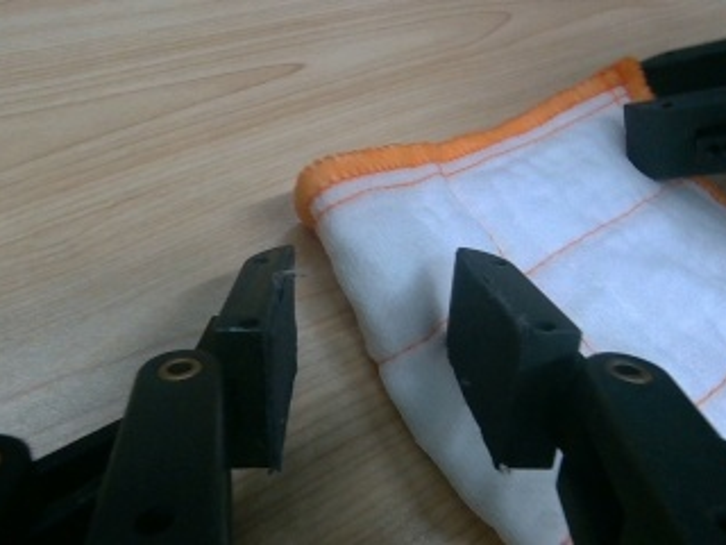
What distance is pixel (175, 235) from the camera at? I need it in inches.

~5 inches

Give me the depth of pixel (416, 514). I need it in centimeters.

~10 centimeters

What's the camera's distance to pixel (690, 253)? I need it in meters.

~0.14 meters

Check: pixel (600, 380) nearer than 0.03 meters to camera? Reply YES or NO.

NO

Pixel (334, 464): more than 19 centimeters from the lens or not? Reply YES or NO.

NO

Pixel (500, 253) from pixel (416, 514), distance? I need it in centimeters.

~6 centimeters

